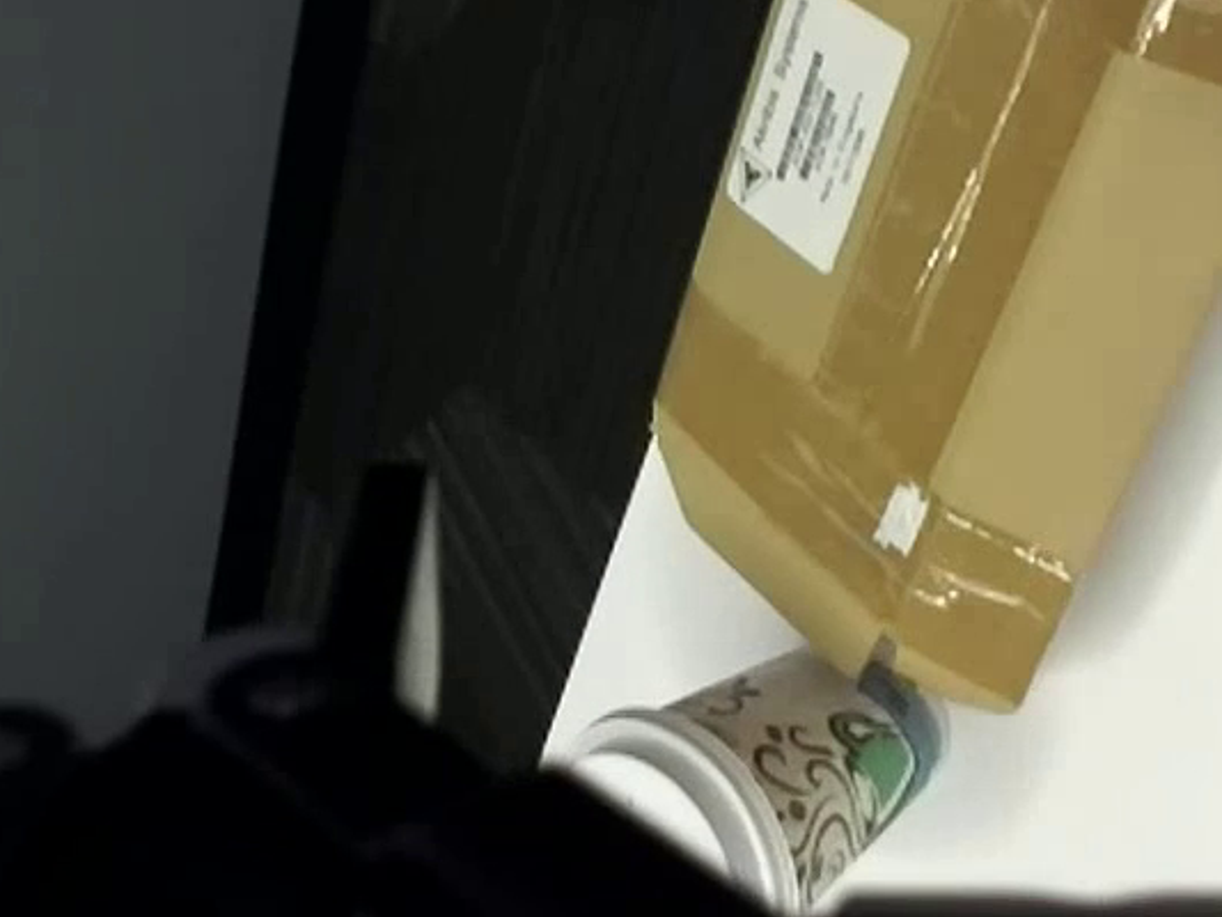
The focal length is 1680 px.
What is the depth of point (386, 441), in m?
1.954
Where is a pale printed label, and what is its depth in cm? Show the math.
Position in the image: (833, 58)
Edge pixels: (773, 233), (852, 3)
Size in pixels = √((852 − 773)² + (233 − 3)²) = 243 px
Actual size ≈ 7.1 cm
Distance from the camera = focal length × actual size / size in pixels = 1680 × 7.1 / 243 = 49.1 cm
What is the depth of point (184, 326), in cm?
188.0
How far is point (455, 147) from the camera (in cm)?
176.0
